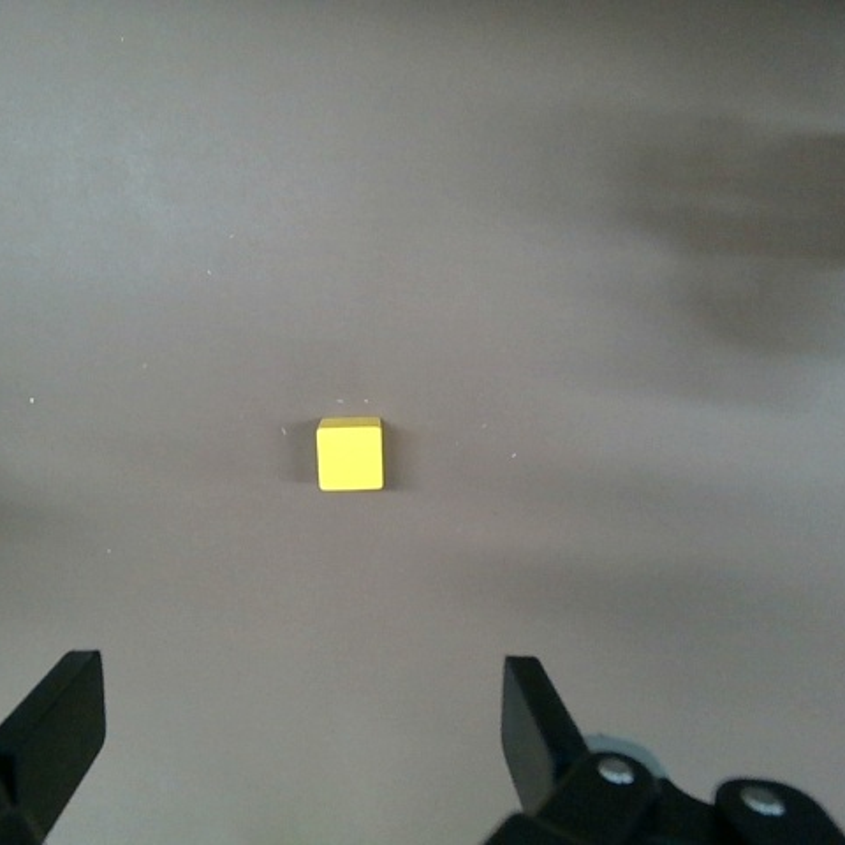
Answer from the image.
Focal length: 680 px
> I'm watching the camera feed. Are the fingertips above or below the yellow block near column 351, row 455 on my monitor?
below
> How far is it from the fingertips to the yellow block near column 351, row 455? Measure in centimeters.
36.0 centimeters
